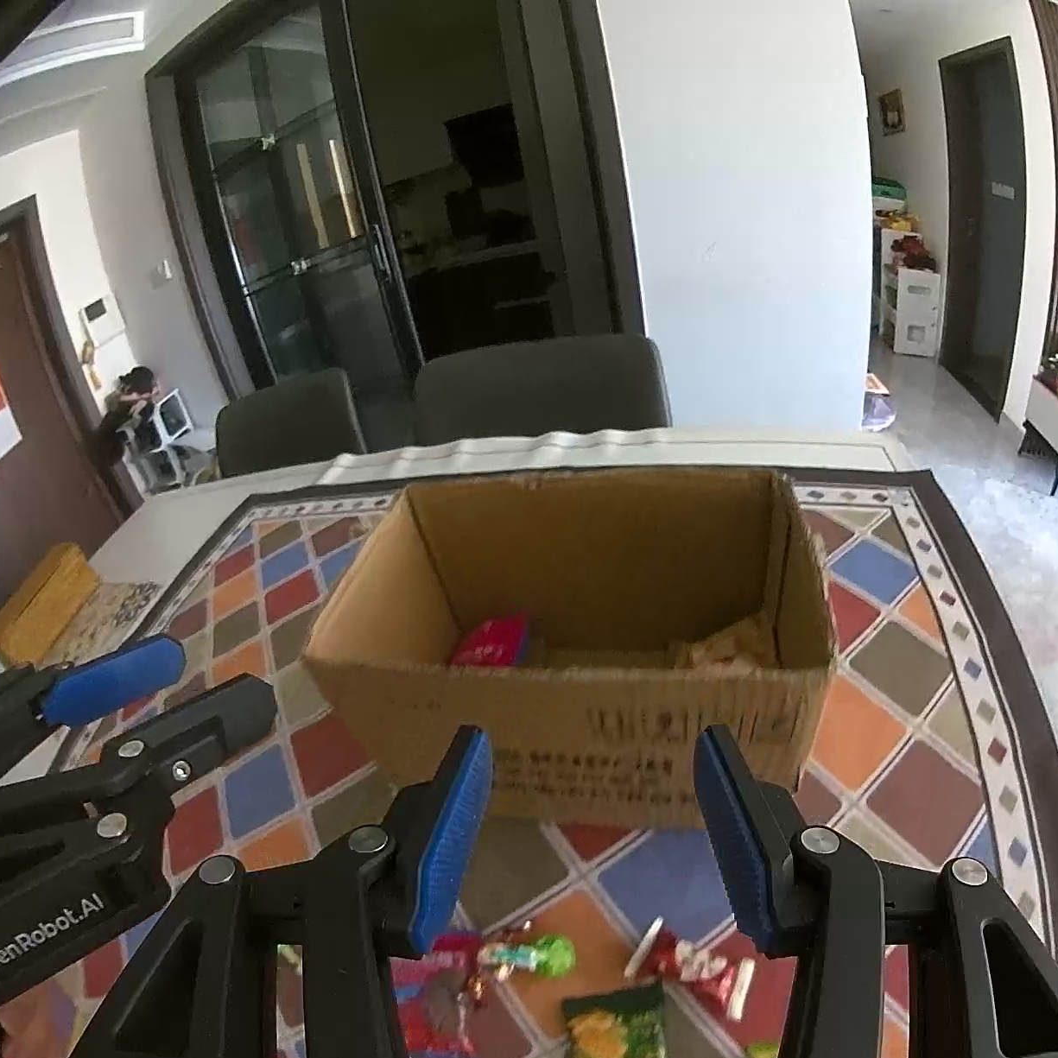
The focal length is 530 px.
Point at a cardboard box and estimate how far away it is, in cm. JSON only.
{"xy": [635, 563], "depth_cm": 32.8}
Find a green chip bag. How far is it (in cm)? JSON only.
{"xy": [606, 1050], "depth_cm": 18.7}
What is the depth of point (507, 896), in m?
0.267
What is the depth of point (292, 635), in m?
0.459
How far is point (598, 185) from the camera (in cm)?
101.8
